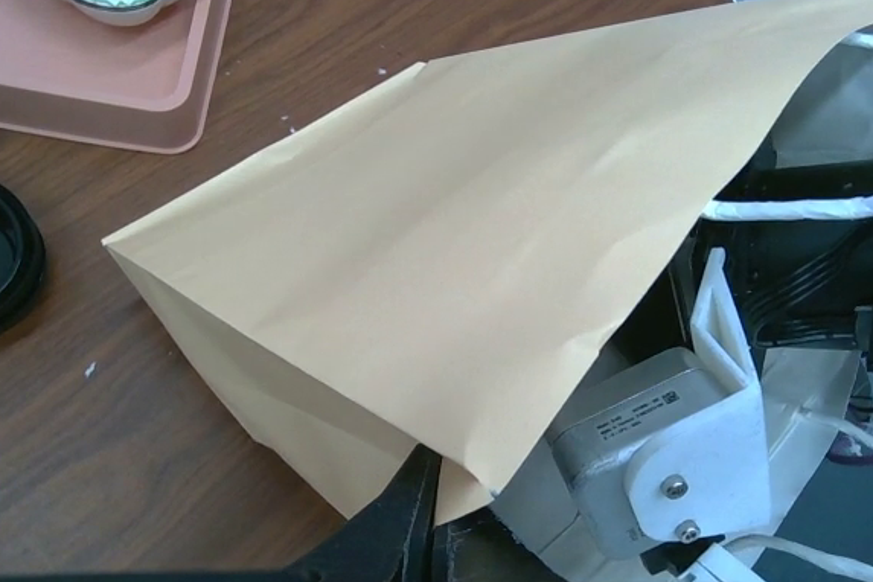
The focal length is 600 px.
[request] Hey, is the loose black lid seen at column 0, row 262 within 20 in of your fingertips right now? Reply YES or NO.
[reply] YES
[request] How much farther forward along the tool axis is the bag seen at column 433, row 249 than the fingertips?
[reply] approx. 45 mm
